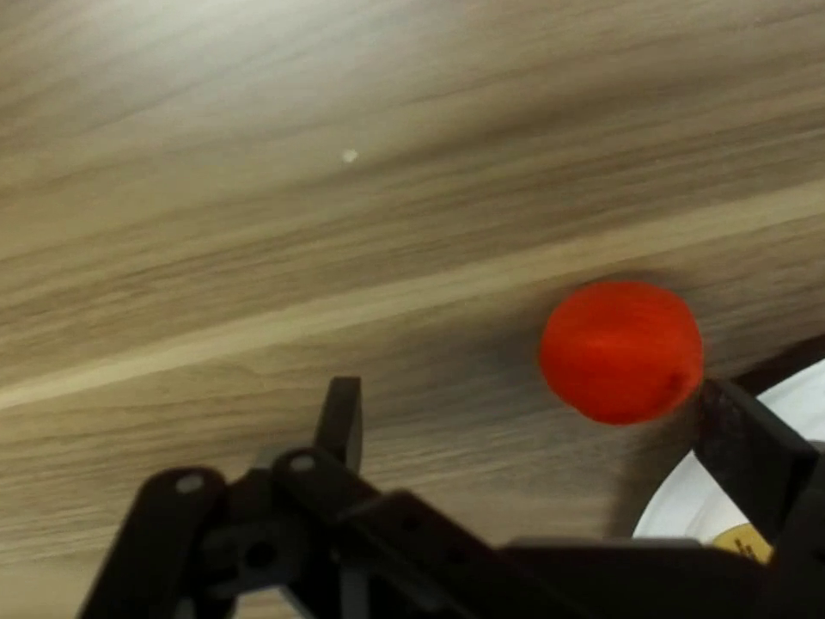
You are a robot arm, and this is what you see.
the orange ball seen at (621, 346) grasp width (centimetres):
4
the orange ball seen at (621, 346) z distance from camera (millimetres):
162
